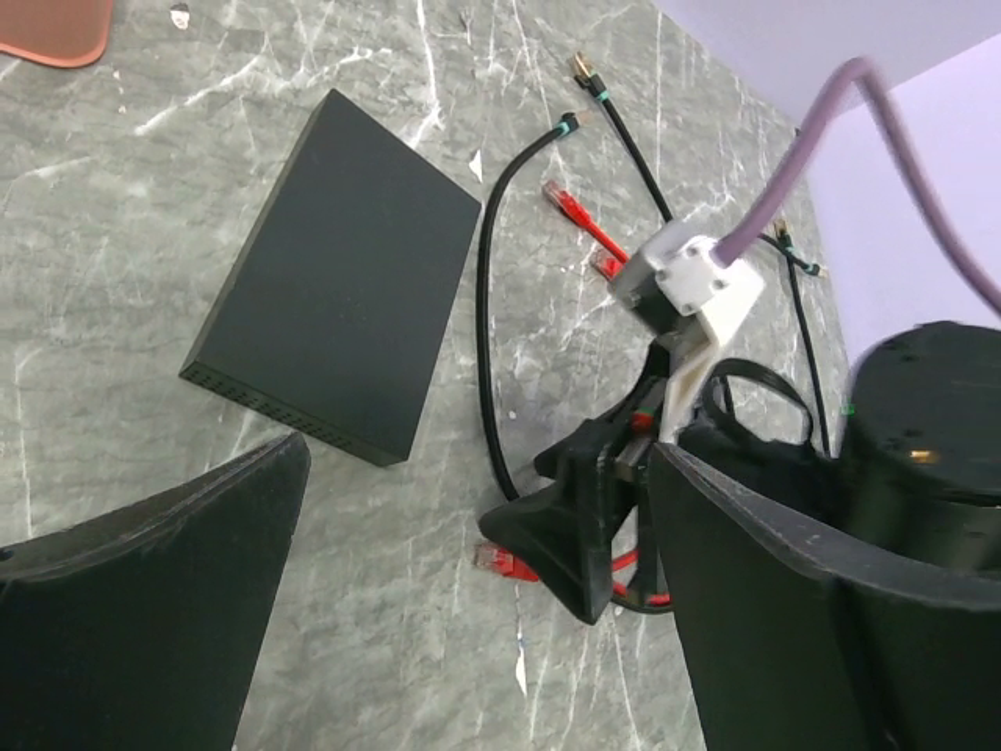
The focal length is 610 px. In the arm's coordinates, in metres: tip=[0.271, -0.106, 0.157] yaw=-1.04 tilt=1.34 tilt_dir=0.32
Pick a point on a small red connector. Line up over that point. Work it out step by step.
Small red connector: at (491, 556)
Where the gripper would land: (254, 517)
Offset right in the image ≈ 0.128 m
Offset up in the image ≈ -0.005 m
Image right, in the arm's axes = (cos(yaw), sin(yaw)) = (cos(-1.04), sin(-1.04)) = (0.506, -0.862)
Image up, in the arm's axes = (-sin(yaw), cos(yaw)) = (0.862, 0.506)
Move = offset right * image right + offset up * image up = 0.128 * (0.506, -0.862) + (-0.005) * (0.862, 0.506) = (0.060, -0.113) m
Target = tip + move = (0.271, -0.106) + (0.060, -0.113) = (0.331, -0.219) m
Distance to move = sqrt(0.060^2 + (-0.113)^2) = 0.128 m
Lined up already (within 0.02 m)? 0.128 >= 0.02, so no
